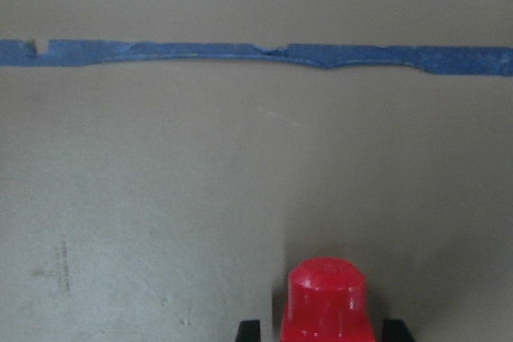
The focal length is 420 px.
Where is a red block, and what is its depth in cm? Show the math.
Location: (327, 337)
Edge pixels: (281, 333), (373, 335)
Size in the image = √((373 − 281)² + (335 − 333)²) = 92 px
Physical size ≈ 2.9 cm
Distance from the camera = focal length × physical size / size in the image = 420 × 2.9 / 92 = 13.2 cm
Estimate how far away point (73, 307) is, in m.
0.169
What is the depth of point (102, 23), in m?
0.155
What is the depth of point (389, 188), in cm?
15.8
